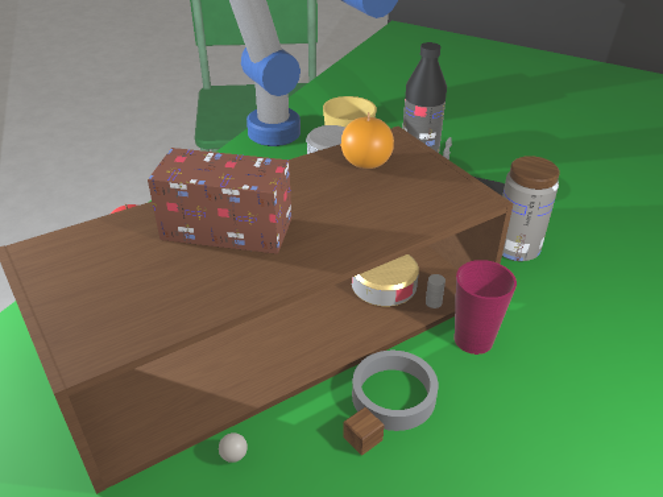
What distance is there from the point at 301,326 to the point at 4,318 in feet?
1.19

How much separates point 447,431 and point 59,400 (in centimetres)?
37.6

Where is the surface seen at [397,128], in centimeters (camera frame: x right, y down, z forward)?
(9.0, -16.4, 88.3)

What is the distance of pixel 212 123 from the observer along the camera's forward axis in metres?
2.15

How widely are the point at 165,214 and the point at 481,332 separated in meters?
0.37

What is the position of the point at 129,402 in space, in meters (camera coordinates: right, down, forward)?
(-0.214, 0.164, 0.690)

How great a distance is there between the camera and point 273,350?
2.458ft

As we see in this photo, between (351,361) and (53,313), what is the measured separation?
31.6cm

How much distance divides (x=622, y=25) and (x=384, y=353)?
1.07m

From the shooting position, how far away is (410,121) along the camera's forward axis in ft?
3.35

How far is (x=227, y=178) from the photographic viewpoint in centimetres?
63.9

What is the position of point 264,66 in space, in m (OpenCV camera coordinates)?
(-0.107, -0.291, 1.048)

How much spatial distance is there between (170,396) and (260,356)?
0.351ft

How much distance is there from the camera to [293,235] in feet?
2.27

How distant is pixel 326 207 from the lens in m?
0.73

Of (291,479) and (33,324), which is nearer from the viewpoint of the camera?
(33,324)

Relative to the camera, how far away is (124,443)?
0.65m

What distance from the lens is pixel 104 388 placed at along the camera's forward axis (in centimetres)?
70.5

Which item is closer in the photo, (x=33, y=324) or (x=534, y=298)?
(x=33, y=324)

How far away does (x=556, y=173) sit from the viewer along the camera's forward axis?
0.82m

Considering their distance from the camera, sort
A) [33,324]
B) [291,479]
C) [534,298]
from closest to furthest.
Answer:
[33,324], [291,479], [534,298]

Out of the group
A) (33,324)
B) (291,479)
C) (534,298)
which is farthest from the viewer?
(534,298)
